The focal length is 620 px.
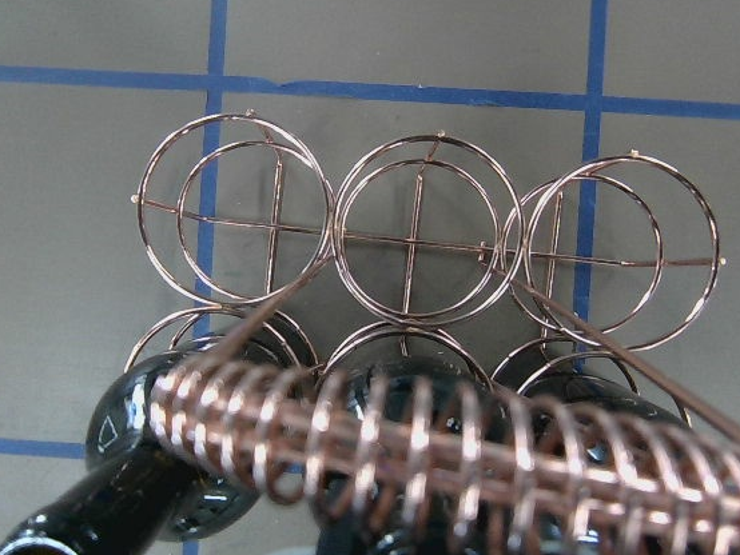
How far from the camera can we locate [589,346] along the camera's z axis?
38.1 cm

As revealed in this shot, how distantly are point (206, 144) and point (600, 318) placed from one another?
0.271 metres

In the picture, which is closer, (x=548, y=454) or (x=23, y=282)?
(x=548, y=454)

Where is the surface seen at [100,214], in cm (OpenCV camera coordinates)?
(-17.1, -4.0, 39.5)

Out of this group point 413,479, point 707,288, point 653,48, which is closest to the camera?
point 413,479

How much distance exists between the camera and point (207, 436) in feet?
0.317

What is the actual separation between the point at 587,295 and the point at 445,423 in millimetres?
295

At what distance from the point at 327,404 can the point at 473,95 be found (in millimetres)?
327

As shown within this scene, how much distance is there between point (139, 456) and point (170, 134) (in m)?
0.262

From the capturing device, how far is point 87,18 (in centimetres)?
39.2

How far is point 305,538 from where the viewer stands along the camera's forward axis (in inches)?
15.56

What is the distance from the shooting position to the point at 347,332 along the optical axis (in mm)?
391

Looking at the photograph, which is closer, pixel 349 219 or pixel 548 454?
pixel 548 454

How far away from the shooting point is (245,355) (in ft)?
0.989

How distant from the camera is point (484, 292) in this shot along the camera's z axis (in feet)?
1.270

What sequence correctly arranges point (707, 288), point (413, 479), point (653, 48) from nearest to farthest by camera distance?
point (413, 479) < point (707, 288) < point (653, 48)

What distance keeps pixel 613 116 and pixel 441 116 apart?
107 mm

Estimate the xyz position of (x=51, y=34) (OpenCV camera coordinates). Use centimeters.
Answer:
(-20.2, -15.4, 39.3)

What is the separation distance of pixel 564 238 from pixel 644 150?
74 millimetres

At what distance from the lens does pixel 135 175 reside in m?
0.394

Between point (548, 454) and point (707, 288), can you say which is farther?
point (707, 288)

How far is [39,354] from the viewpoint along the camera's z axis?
399 millimetres

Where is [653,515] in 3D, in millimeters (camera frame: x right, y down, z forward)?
(41, 34, 88)
